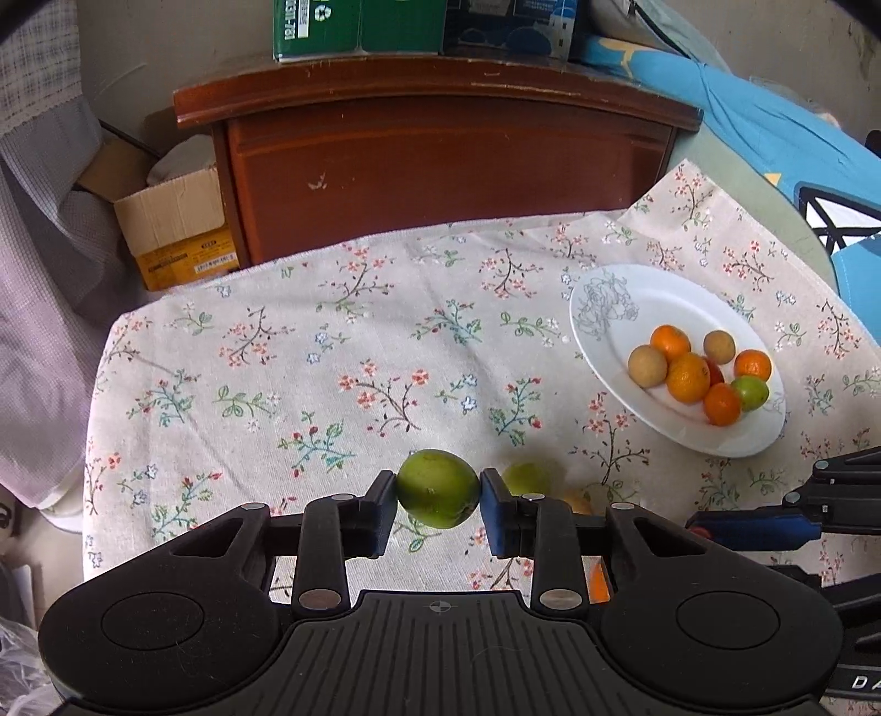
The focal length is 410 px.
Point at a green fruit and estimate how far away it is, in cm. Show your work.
Location: (435, 479)
Edge pixels: (431, 527), (443, 451)
Size in pixels = sqrt((443 - 431)^2 + (527 - 451)^2) = 77 px
True size ≈ 2.8 cm
Distance from the camera = focal length * true size / size in pixels = 410 * 2.8 / 77 = 14.9 cm
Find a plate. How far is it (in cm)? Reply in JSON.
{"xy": [634, 309], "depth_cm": 31.8}
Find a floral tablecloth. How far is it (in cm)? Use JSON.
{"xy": [331, 386], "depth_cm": 24.9}
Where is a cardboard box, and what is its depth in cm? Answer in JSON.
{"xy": [177, 232], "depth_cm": 35.7}
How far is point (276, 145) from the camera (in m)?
0.243
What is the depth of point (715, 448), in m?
0.221
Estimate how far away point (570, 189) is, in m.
0.371
